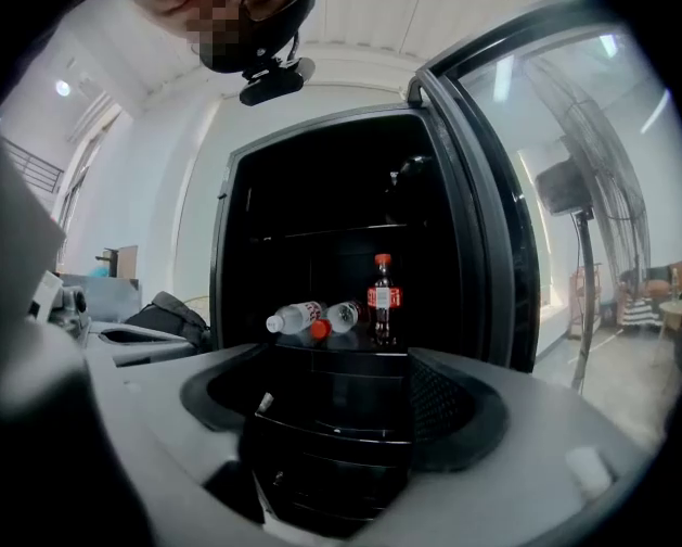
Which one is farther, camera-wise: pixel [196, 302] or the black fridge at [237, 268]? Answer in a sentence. Pixel [196, 302] is farther.
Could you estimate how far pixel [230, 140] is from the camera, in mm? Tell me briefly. 874 mm from the camera.
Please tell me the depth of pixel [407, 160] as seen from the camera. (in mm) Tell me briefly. Depth: 213 mm.
